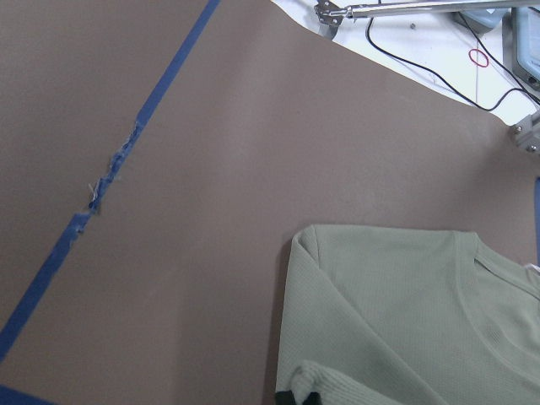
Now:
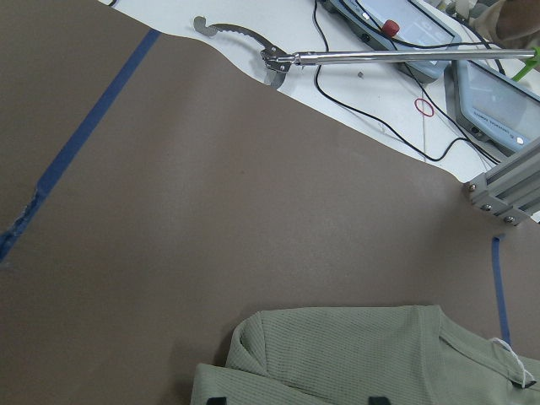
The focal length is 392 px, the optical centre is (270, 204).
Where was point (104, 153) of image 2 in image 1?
[184, 95]
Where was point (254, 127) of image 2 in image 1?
[309, 73]
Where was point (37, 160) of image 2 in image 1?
[134, 100]
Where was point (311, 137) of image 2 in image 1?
[361, 82]
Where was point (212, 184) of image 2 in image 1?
[273, 121]
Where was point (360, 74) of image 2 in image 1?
[413, 26]
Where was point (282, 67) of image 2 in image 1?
[334, 20]
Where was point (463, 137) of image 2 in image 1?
[519, 87]
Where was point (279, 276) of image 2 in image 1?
[330, 199]
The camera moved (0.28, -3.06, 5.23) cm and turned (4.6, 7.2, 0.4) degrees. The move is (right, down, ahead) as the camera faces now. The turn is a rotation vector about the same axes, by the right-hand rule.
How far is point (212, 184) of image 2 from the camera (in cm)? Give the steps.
Same point in image 1: (273, 121)
Lens distortion: small
Corrected for the turn = (273, 121) rotated by (-4.6, -7.2, -0.4) degrees = (223, 153)
Parallax in y = 153 − 184 = -31 px
Pixels from centre = 153 − 204 = -51 px
Depth = (focal length × move down − pixels from centre × move ahead) ÷ parallax = (392 × (-3.06) − (-51) × 5.23) ÷ (-31) = (-1199.52 − (-266.73)) ÷ (-31) = -932.79 ÷ (-31) = 30.1 cm
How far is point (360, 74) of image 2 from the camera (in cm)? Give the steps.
Same point in image 1: (413, 26)
Lens distortion: small
Corrected for the turn = (413, 26) rotated by (-4.6, -7.2, -0.4) degrees = (355, 67)
Parallax in y = 67 − 74 = -7 px, too small to triangulate
Depth ≈ 67.1 cm
